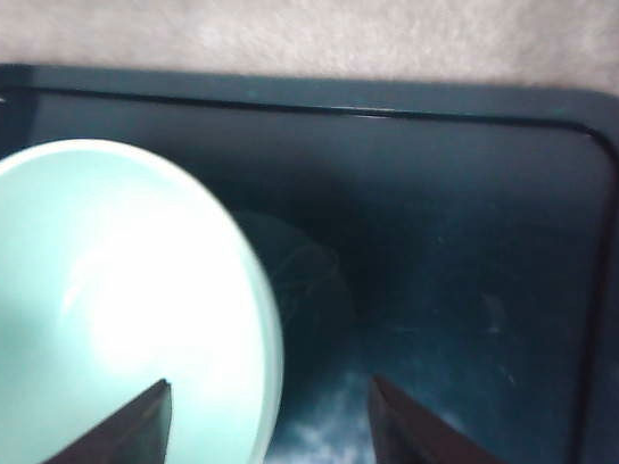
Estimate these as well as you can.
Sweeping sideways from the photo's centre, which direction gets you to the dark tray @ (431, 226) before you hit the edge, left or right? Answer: right
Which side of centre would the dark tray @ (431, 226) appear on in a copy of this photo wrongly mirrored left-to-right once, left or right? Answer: left
